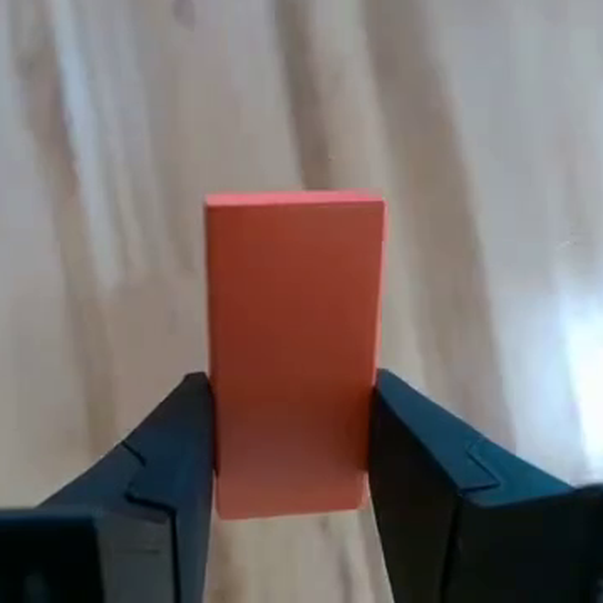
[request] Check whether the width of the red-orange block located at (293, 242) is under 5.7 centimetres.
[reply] yes
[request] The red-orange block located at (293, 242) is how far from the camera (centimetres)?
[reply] 8.8
